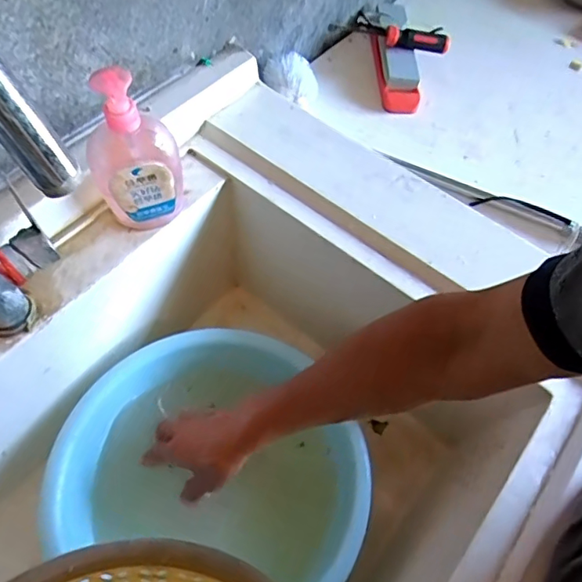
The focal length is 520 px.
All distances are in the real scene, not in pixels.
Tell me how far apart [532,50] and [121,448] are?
0.930 m

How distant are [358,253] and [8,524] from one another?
0.533 m

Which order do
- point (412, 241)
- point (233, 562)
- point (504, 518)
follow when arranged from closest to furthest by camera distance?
1. point (233, 562)
2. point (504, 518)
3. point (412, 241)

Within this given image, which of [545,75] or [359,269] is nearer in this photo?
[359,269]

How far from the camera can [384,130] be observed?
30.82 inches

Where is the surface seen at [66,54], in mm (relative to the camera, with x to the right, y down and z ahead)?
(-226, -239, 520)

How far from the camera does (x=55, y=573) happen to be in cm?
36.2

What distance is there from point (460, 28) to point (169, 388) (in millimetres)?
760

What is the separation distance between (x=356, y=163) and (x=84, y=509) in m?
0.508

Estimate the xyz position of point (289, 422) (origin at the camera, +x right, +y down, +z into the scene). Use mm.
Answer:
(-1, 127, 505)

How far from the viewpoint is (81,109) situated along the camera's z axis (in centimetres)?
57.4

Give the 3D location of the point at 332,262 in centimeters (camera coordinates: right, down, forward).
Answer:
(5.0, -3.5, 61.4)

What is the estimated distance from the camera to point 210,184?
0.646 meters

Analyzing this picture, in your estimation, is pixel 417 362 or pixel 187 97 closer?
pixel 417 362

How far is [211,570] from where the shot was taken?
14.86 inches

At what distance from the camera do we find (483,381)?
394mm

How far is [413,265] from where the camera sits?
57.2 centimetres

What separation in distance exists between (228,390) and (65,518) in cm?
22.8

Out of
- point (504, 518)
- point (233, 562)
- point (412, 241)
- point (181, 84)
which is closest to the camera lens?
point (233, 562)

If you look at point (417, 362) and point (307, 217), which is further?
point (307, 217)

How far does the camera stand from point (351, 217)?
0.603m

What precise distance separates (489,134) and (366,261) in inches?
14.57

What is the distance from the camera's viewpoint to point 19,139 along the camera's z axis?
0.781ft
